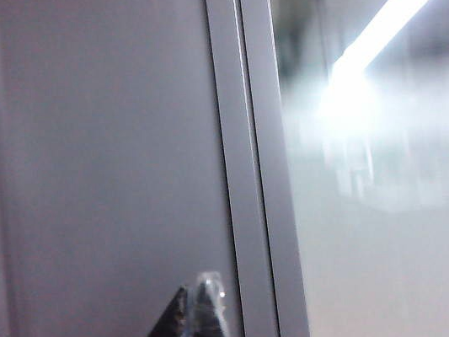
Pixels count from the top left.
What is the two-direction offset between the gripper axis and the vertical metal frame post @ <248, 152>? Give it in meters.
0.019 to the right and 0.093 down
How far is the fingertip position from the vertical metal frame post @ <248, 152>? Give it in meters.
0.226
